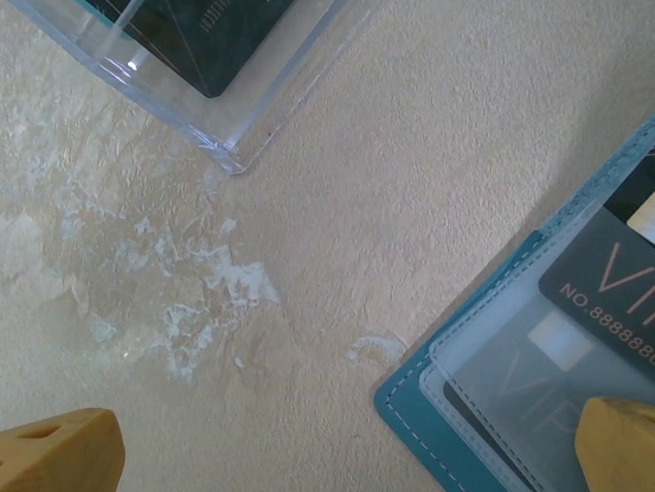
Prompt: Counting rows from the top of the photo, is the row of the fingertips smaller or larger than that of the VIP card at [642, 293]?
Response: Larger.

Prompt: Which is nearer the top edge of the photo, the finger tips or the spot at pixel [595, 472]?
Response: The finger tips.

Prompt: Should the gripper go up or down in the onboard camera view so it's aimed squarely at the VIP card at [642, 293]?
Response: Up.

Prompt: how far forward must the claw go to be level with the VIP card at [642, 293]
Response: Roughly 13 mm.

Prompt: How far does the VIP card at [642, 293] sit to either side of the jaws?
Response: 62 mm to the right.

